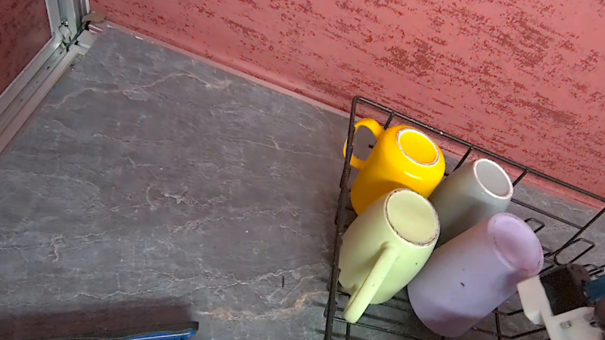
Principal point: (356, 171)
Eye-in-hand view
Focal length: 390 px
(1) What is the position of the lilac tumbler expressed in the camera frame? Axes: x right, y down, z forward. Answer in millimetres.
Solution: (111, 81, 355)
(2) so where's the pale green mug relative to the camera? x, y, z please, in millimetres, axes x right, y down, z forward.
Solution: (32, 52, 342)
